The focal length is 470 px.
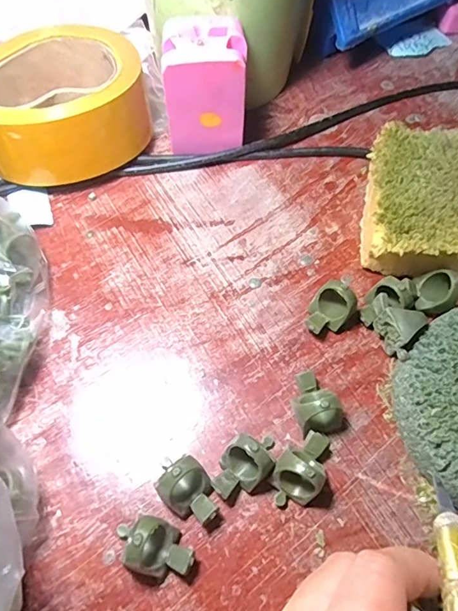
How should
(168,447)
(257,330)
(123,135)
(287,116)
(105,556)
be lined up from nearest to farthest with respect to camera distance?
(105,556)
(168,447)
(257,330)
(123,135)
(287,116)

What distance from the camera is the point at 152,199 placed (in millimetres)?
295

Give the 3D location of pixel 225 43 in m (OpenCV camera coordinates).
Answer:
(-0.002, -0.141, 0.255)

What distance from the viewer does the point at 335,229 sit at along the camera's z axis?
28.7 centimetres

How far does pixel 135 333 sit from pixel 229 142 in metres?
0.14

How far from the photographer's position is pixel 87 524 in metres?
0.21

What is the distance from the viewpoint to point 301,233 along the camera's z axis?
286mm

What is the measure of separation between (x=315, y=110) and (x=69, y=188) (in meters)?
0.18

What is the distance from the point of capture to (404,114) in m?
0.34

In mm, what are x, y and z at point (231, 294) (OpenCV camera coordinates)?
(1, -6, 265)

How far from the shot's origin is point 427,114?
13.27 inches

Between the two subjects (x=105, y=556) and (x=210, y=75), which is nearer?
(x=105, y=556)

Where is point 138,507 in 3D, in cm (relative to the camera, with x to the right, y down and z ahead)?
(-4.1, 9.0, 21.0)

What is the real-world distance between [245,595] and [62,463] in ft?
0.33

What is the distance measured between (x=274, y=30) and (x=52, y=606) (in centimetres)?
32.1

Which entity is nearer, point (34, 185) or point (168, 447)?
point (168, 447)

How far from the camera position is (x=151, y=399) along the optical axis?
23.5cm

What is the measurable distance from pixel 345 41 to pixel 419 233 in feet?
0.55

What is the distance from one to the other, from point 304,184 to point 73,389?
18.7 centimetres

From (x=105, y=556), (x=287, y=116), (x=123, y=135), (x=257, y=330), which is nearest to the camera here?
(x=105, y=556)

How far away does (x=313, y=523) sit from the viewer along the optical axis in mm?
209

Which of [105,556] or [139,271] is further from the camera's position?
[139,271]

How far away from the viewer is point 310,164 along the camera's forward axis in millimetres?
311
